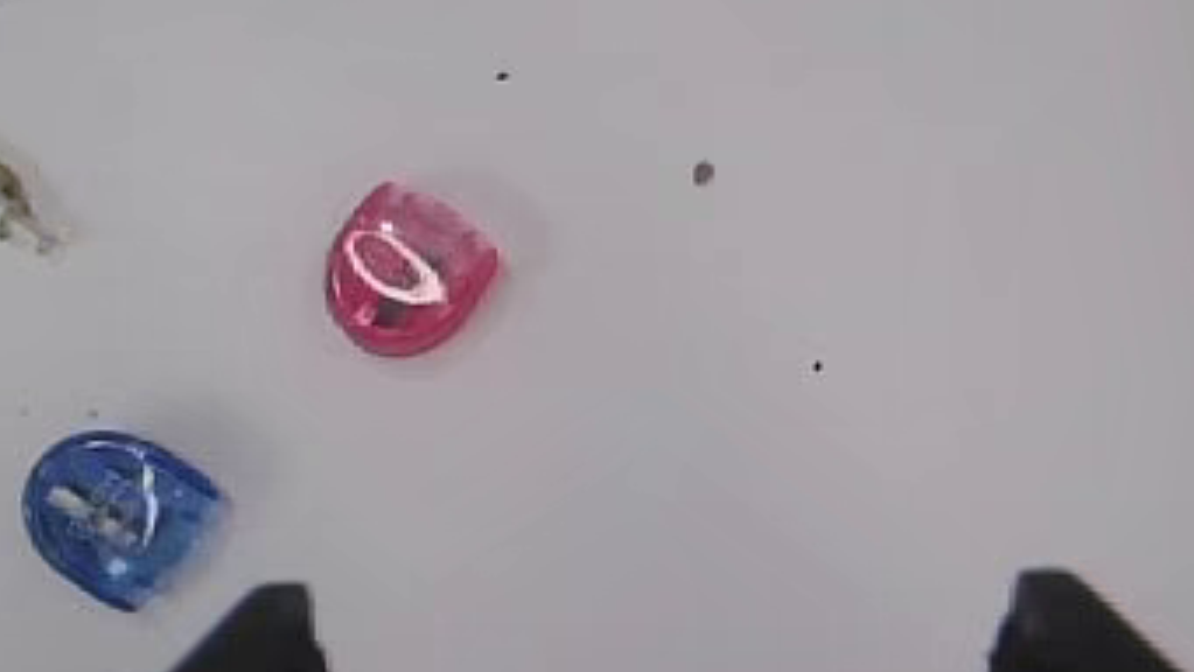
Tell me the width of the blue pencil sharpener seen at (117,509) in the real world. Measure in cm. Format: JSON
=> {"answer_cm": 4.1}
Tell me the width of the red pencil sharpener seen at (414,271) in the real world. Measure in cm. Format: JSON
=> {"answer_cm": 3.7}
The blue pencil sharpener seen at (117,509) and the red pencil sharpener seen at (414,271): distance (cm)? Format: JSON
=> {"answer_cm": 8.9}
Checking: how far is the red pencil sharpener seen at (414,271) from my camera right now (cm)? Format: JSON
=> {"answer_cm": 42.0}
